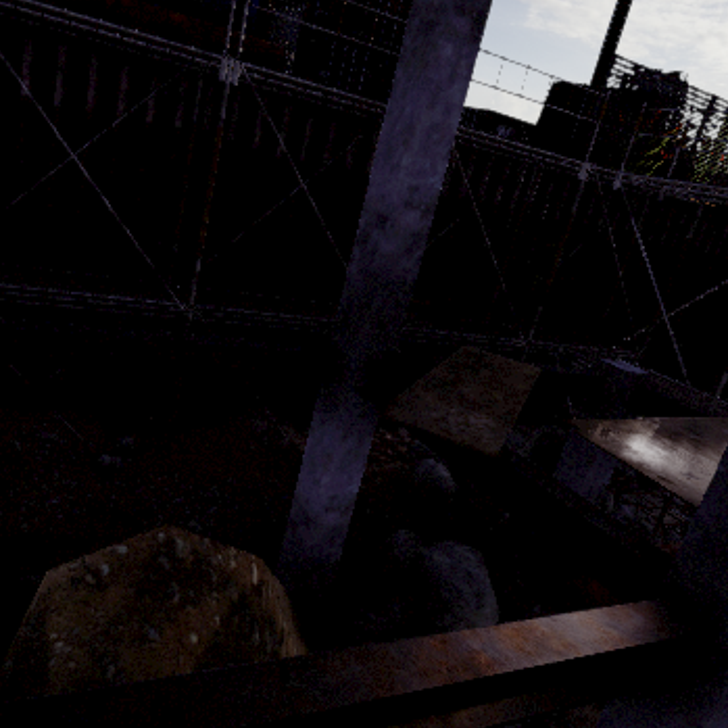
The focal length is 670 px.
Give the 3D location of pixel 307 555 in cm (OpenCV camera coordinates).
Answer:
(-80, 263, 891)

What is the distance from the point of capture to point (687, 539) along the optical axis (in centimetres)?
453

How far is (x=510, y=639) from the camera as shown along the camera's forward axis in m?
3.57

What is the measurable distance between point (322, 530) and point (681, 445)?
14.6 ft

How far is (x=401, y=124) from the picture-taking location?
7.61 m

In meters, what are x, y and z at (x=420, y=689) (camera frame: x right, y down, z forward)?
(0.24, 1.49, 3.01)

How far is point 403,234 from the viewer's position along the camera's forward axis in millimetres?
7889

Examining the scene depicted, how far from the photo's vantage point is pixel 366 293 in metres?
7.99

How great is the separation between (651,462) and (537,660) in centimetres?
397

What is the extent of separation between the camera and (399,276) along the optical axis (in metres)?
8.06

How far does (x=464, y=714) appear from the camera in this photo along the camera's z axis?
3.44 metres

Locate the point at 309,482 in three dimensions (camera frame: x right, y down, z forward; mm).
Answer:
(-767, 1616, 8849)

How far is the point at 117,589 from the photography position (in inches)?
207

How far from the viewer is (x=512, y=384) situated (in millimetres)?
8771
